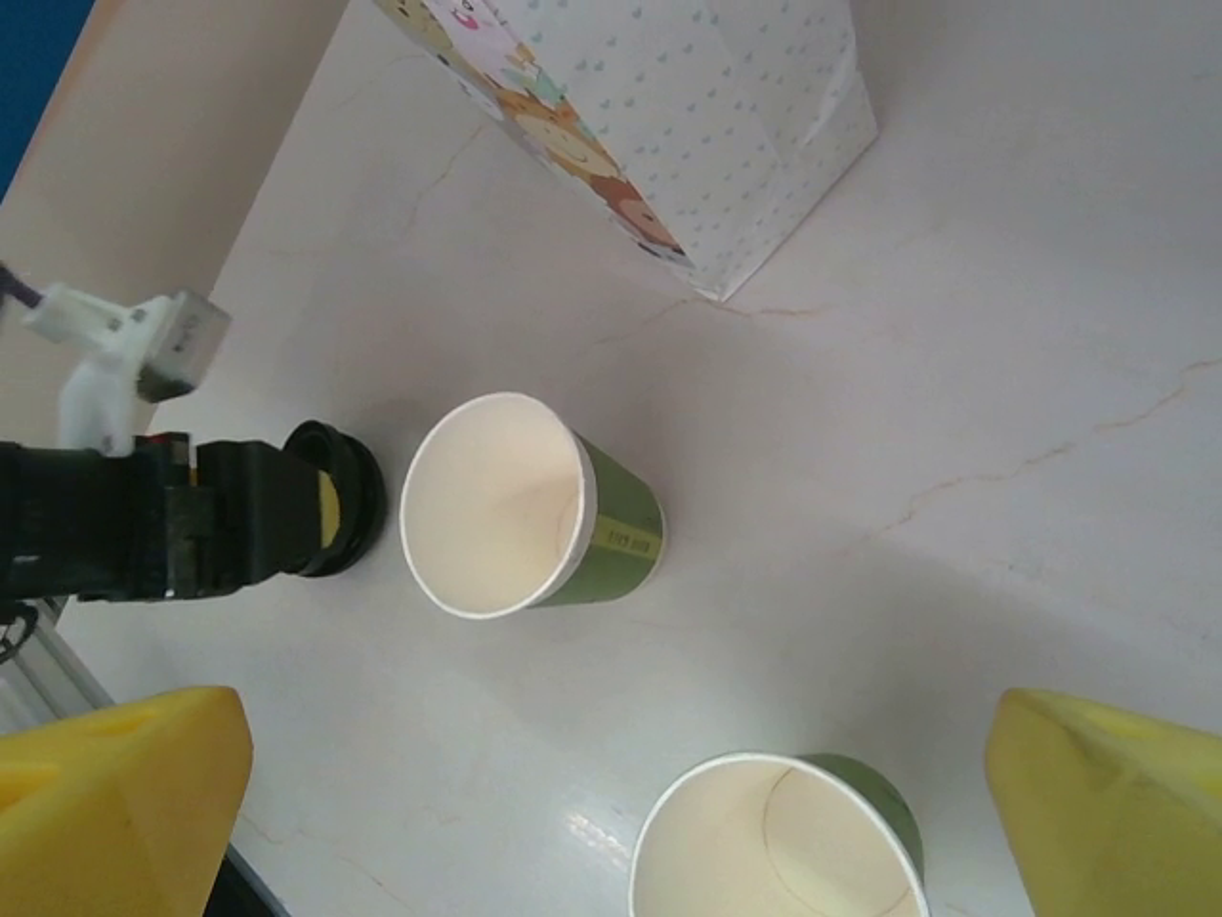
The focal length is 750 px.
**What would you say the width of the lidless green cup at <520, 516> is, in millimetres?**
Approximately 107 mm.

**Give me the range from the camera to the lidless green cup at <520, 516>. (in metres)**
Estimated at 0.366 m.

